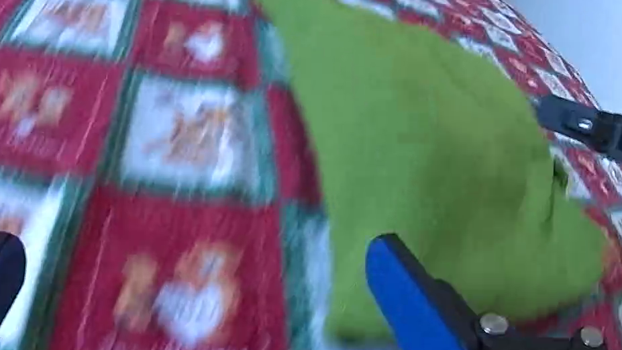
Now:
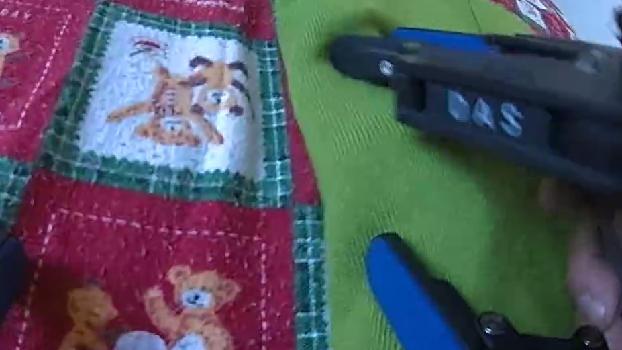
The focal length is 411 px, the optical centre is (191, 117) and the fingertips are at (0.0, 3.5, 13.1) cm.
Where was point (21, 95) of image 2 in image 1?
[77, 135]
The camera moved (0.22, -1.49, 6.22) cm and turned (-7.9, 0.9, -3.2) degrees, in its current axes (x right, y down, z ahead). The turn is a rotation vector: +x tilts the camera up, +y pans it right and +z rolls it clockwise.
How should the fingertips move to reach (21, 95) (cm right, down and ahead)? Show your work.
Same point in image 1: (77, 135)
Lens distortion: too large to triangulate
Estimated depth: about 14.9 cm
Right of the camera: about -6.5 cm
Down from the camera: about -0.9 cm
From the fingertips = (right, down, depth) - fingertips = (-6.5, -0.9, 14.9) - (0.0, 3.5, 13.1) = (-6.5, -4.4, 1.8) cm
Between the fingers? no
